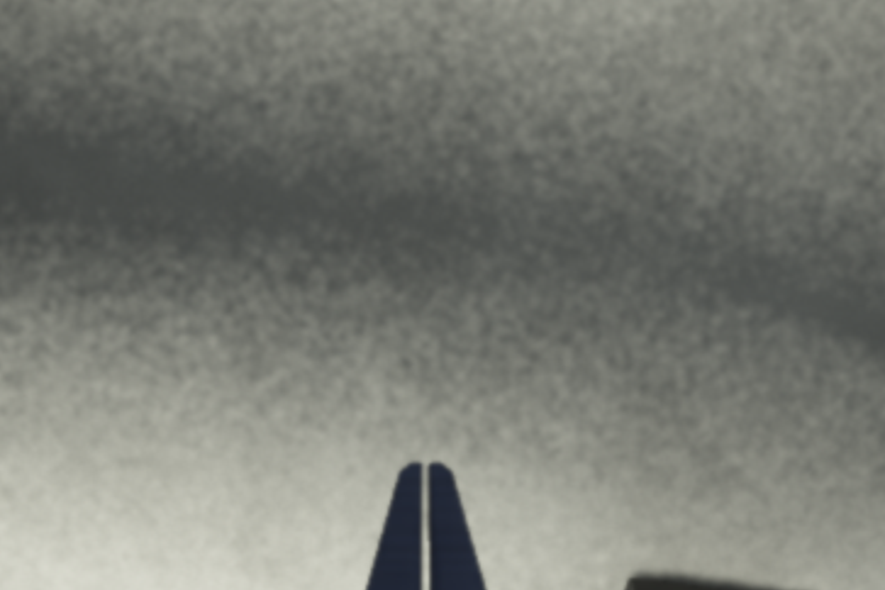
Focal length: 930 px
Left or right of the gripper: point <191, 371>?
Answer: Left.
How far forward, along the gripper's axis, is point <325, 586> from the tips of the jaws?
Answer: 4.9 centimetres.
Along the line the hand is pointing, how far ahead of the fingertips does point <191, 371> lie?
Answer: 6.1 centimetres.
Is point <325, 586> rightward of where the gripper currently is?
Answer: No.
